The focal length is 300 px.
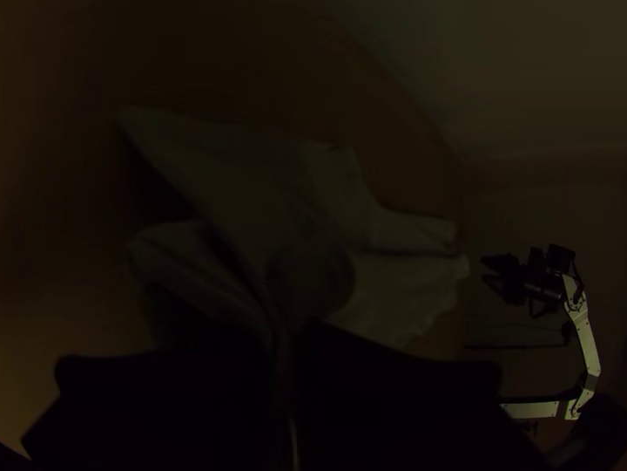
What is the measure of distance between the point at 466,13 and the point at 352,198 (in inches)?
13.18

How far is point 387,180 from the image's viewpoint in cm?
35.9

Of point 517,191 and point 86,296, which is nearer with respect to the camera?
point 86,296

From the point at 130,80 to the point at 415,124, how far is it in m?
0.519

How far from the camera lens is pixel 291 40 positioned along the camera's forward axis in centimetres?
22.9

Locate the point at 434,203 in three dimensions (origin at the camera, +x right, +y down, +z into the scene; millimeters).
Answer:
(236, -62, 554)

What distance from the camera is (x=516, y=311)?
4.501ft

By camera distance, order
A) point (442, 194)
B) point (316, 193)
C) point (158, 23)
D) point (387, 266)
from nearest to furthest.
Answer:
1. point (158, 23)
2. point (316, 193)
3. point (387, 266)
4. point (442, 194)

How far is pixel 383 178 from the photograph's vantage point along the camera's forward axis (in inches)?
13.80

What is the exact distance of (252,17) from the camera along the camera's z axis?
18.9 cm

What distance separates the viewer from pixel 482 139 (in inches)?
30.96

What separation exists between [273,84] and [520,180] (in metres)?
1.425

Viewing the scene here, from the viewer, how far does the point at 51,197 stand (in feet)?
0.278

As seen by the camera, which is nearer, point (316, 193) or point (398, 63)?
point (316, 193)

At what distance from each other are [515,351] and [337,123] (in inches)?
66.55

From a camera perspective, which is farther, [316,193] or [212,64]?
[316,193]

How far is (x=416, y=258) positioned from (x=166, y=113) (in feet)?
1.084

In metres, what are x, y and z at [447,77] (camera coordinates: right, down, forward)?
(0.261, -0.295, 0.472)

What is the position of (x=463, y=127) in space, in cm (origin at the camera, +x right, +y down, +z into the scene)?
(41.4, -28.8, 70.8)

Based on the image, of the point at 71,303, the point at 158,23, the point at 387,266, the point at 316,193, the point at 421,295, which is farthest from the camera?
the point at 421,295

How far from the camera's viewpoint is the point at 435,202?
57.0 centimetres

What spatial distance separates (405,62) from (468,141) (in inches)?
19.46

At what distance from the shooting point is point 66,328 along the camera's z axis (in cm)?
8.6
